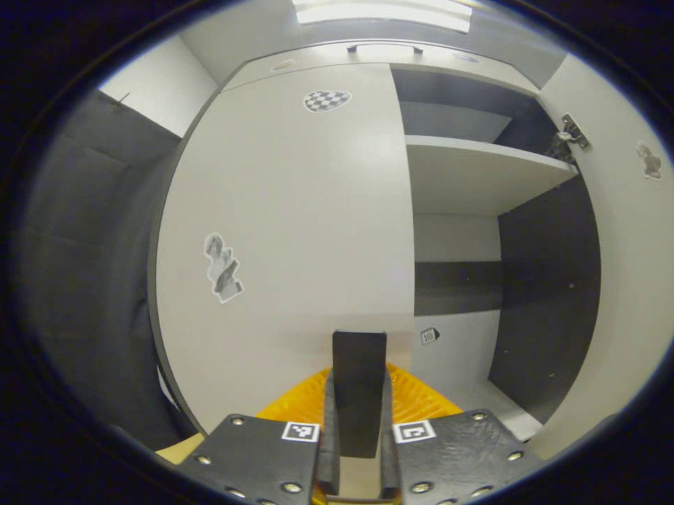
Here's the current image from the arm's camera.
The photo places pixel (246, 152) at a depth of 0.19 meters.
The photo places pixel (190, 264) at a depth of 0.19 meters.
The photo places pixel (257, 367) at a depth of 0.17 meters.
The photo places pixel (411, 91) at a depth of 0.25 meters.
